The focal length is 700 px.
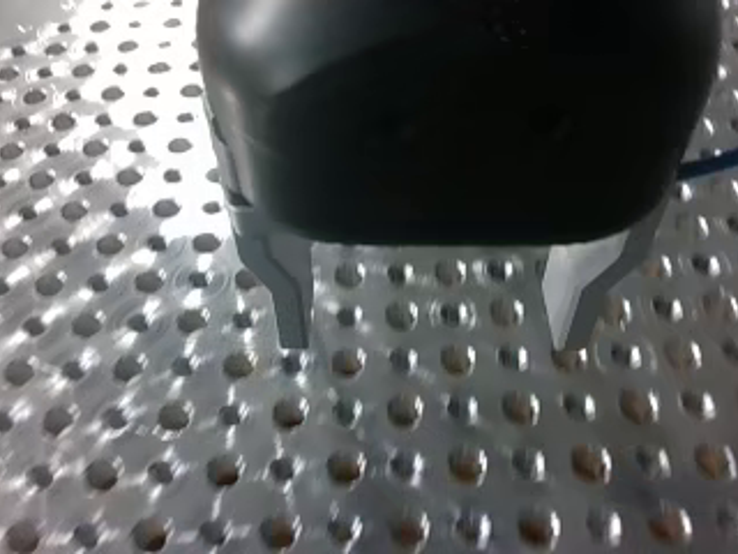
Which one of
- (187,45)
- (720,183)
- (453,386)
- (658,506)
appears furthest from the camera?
(187,45)

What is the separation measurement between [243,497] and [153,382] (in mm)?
41

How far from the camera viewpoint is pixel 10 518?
0.522 feet

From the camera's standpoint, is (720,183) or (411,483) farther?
(720,183)

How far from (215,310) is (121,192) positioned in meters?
0.059

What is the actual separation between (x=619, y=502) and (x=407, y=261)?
0.085m

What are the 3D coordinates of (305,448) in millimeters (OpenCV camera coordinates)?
(-15, 41, 167)

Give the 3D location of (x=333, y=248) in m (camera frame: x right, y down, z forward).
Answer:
(-0.010, -0.008, 0.206)

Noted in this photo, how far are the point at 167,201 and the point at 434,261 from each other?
0.086m

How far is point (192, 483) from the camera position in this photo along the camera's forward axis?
0.533ft

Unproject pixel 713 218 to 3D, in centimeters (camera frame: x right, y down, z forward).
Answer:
(10.1, -1.7, 20.6)

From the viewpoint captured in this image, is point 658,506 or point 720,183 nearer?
point 658,506

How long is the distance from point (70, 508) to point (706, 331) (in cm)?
16.2

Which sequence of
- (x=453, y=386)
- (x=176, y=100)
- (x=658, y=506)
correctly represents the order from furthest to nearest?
(x=176, y=100)
(x=453, y=386)
(x=658, y=506)

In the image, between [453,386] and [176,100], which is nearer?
[453,386]

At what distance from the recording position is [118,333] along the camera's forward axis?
0.190 metres

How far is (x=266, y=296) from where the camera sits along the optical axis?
7.71 inches

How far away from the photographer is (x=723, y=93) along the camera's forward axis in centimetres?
23.9

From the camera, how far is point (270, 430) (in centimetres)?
17.0

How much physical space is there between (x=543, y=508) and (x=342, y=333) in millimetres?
67

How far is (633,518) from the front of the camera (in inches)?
5.99

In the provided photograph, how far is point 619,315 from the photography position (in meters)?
0.186

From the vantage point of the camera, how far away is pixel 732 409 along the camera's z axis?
16.7 centimetres
